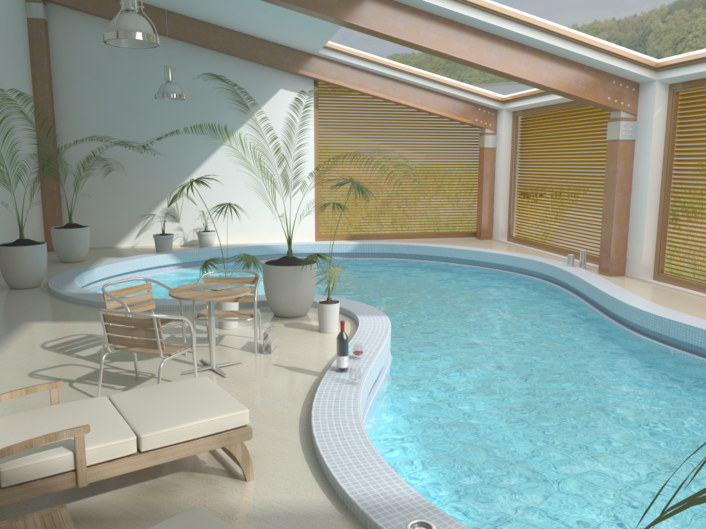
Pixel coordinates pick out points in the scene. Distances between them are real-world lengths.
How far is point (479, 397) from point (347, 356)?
1312 mm

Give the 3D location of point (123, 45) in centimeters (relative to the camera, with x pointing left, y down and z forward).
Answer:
(220, -211, 587)

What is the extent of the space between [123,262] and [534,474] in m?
8.73

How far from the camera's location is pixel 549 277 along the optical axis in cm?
1092

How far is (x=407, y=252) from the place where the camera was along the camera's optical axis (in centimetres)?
1332

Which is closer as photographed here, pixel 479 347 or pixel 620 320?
pixel 479 347

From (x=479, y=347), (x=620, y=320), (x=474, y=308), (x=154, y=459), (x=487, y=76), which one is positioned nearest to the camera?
(x=154, y=459)

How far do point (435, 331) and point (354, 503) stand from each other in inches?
181

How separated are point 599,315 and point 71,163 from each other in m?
10.7

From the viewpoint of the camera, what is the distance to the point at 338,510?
324 centimetres

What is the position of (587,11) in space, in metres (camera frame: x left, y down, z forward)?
(-6.76, -7.32, 17.66)

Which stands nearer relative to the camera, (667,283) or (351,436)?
(351,436)

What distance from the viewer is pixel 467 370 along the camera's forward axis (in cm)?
620

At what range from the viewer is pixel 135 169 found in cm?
1312

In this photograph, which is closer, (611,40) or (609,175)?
(609,175)

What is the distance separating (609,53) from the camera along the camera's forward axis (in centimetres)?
886

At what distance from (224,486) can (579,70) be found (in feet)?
27.2

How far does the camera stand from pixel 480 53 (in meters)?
8.90

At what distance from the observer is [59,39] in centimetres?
1241

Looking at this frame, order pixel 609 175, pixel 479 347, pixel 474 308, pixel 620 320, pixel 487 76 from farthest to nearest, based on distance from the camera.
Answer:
pixel 487 76
pixel 609 175
pixel 474 308
pixel 620 320
pixel 479 347

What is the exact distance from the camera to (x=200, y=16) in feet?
40.2

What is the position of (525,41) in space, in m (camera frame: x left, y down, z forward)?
(-2.51, -3.24, 8.89)

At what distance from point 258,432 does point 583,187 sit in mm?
9657
